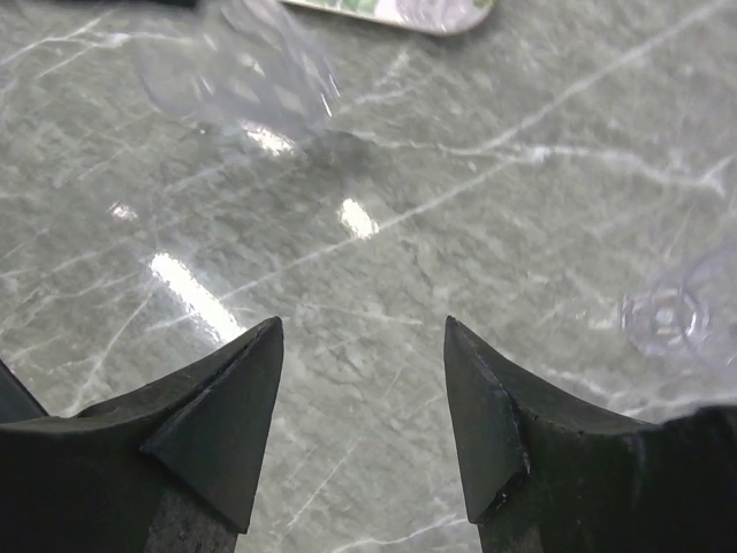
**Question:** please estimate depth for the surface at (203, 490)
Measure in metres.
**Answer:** ~0.083 m

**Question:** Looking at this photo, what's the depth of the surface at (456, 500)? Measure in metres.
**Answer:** ~0.343 m

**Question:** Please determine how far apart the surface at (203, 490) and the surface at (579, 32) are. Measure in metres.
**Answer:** ~0.435 m

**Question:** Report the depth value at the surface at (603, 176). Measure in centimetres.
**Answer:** ~36.5 cm

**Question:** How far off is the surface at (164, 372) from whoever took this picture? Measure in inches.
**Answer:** ~14.4 in

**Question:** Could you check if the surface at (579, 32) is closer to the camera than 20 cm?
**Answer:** Nope

